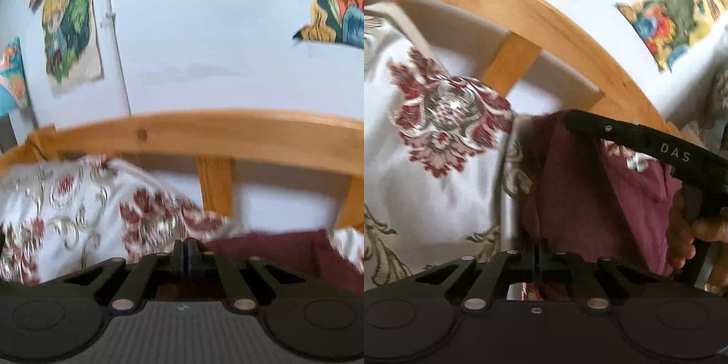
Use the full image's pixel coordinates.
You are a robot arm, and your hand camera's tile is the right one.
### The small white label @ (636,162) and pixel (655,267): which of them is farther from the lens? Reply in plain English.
Comparing how far the small white label @ (636,162) and pixel (655,267) are from the camera, the farther is the small white label @ (636,162).

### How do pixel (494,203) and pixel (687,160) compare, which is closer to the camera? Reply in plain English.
Of pixel (494,203) and pixel (687,160), nearest the camera position is pixel (687,160).

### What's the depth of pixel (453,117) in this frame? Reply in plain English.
In camera coordinates, pixel (453,117) has a depth of 19.1 centimeters.

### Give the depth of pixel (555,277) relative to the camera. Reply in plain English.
From the lens, pixel (555,277) is about 8.9 centimeters away.

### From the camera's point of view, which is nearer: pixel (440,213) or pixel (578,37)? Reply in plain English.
Of pixel (440,213) and pixel (578,37), the lower depth value goes to pixel (440,213).

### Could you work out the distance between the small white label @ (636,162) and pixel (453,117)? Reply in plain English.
The segment joining the small white label @ (636,162) and pixel (453,117) has a length of 31.4 centimeters.

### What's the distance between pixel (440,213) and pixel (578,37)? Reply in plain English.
In the real scene, pixel (440,213) and pixel (578,37) are separated by 25.9 centimeters, point to point.

